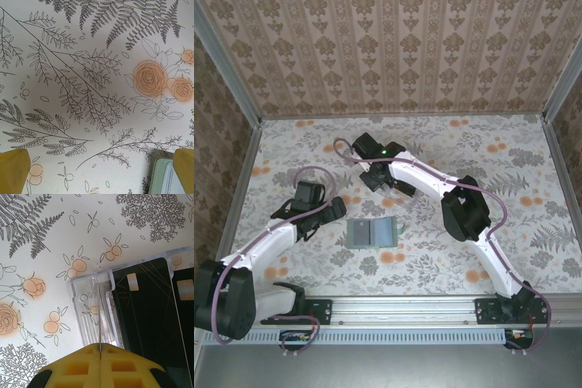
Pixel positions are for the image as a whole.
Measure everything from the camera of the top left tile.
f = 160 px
Prompt: fingertips—the card holder at [161, 177] distance? Use inches.
Response: 3.6 inches

